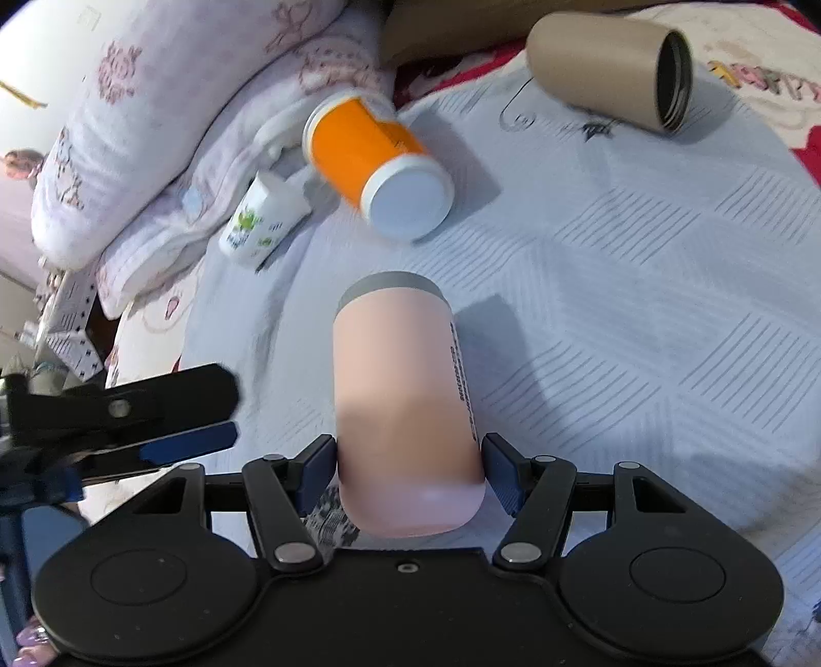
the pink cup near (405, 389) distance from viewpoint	13 cm
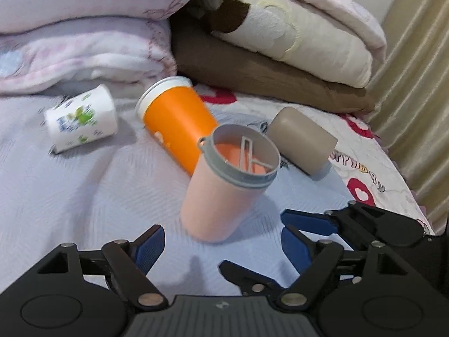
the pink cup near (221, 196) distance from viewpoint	19 cm
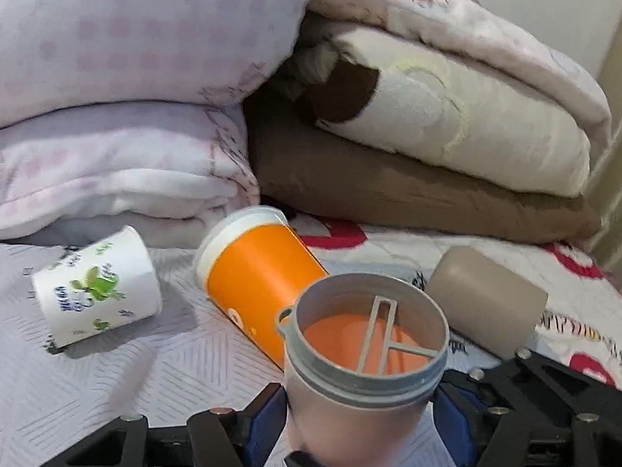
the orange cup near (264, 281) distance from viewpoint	27 cm
